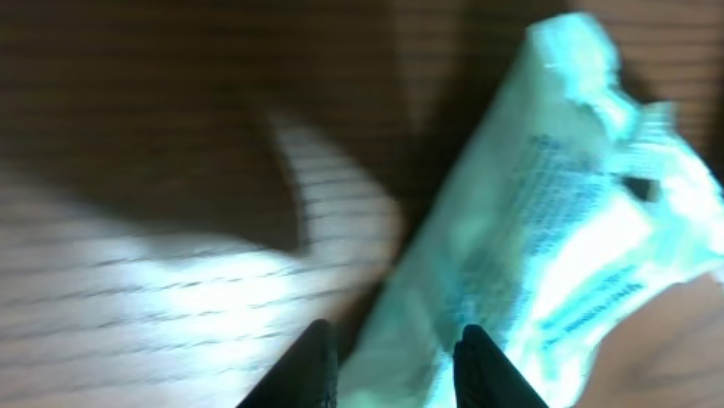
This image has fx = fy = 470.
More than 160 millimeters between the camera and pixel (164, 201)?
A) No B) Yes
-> A
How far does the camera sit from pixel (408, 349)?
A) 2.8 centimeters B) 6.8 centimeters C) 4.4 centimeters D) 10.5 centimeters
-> D
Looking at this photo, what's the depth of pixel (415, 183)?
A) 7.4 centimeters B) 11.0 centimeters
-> B
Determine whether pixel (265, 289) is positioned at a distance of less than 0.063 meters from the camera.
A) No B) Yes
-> A
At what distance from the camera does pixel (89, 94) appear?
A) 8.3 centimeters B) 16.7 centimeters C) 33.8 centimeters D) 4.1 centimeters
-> A
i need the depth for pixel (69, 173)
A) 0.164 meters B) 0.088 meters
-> B
